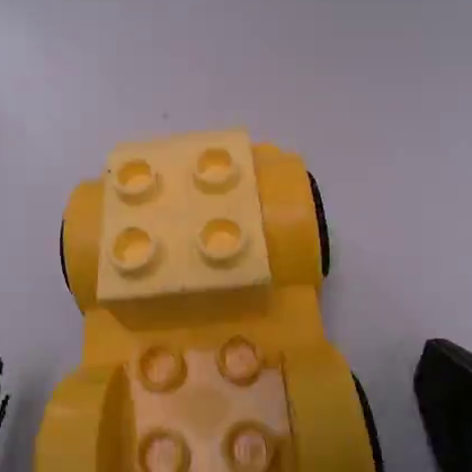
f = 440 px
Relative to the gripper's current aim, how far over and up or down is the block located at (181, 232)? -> left: 0.2 in, up: 1.2 in
